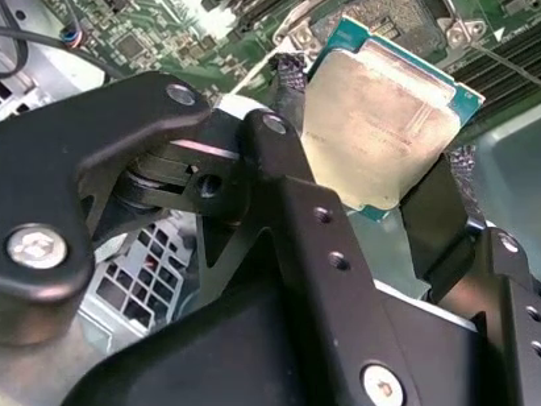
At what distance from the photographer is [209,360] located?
0.064 meters

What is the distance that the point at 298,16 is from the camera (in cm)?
27.8

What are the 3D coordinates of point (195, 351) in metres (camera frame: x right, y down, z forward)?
(-0.009, 0.017, 0.064)

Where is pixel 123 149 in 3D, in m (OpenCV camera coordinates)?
(-0.024, -0.009, 0.087)

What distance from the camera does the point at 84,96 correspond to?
92 mm

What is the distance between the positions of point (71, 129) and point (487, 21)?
25.4cm

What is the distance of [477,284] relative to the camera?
106 millimetres

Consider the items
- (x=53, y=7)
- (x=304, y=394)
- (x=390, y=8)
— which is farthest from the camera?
(x=53, y=7)

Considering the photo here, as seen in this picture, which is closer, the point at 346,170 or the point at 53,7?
the point at 346,170

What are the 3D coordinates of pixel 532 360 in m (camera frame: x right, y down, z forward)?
(0.041, 0.025, 0.079)

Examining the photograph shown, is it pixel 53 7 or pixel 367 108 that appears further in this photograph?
pixel 53 7

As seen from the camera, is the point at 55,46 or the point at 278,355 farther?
the point at 55,46

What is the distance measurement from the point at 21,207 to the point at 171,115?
0.037 m

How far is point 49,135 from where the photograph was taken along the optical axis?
0.081m

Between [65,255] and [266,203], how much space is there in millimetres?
35

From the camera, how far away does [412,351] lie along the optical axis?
0.262 ft

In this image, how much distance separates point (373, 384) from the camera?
6.2 centimetres

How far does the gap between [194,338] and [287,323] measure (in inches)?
0.55

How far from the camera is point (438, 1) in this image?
0.870 feet

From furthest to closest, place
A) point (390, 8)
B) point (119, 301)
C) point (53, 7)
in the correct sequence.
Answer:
point (119, 301), point (53, 7), point (390, 8)

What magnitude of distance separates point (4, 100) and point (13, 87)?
1.4 cm

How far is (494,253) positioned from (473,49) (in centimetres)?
20.4

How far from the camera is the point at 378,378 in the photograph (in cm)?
6.3
